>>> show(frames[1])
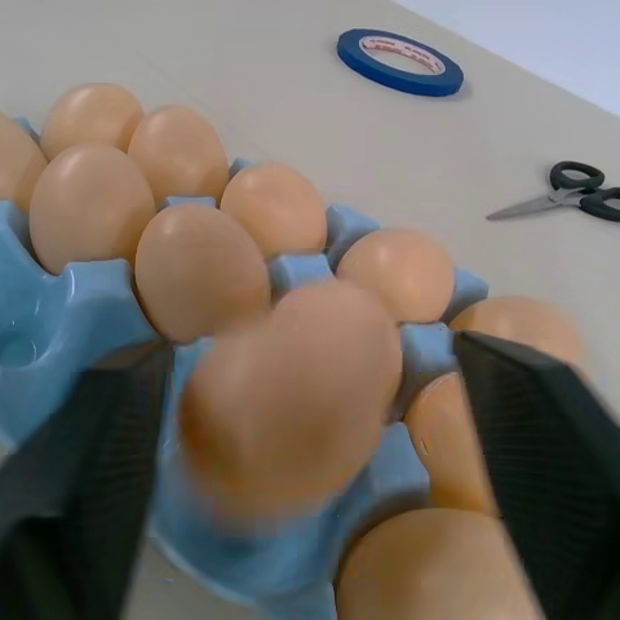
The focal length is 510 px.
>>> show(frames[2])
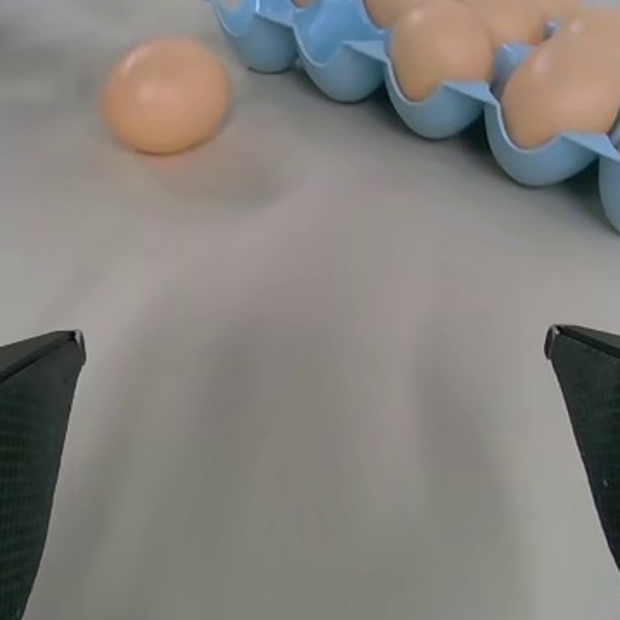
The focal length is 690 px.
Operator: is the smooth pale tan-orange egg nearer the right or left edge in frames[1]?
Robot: left
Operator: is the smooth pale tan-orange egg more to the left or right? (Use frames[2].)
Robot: left
